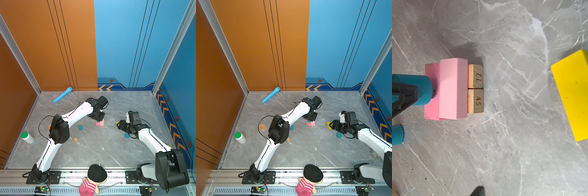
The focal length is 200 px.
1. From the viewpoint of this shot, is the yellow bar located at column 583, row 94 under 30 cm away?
Yes
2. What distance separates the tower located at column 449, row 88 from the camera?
Approximately 22.5 cm
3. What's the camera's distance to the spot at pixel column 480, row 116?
Approximately 23.8 cm
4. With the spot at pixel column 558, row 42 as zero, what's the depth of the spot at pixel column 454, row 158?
Approximately 10.7 cm
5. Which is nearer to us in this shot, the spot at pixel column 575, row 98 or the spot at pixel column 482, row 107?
The spot at pixel column 575, row 98
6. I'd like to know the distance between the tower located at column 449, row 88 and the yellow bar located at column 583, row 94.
Approximately 14.0 cm
